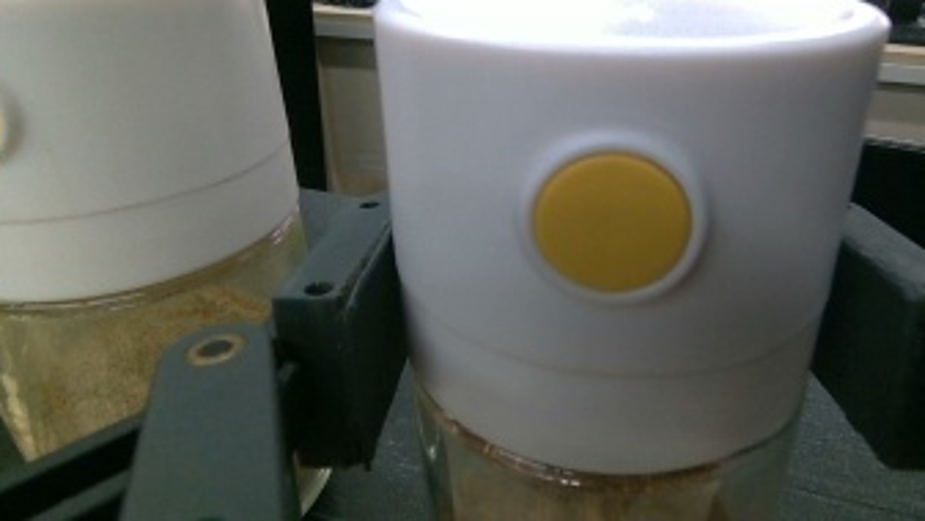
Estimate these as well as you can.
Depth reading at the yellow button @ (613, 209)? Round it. Approximately 6 centimetres.
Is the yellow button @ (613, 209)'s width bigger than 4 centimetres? No.
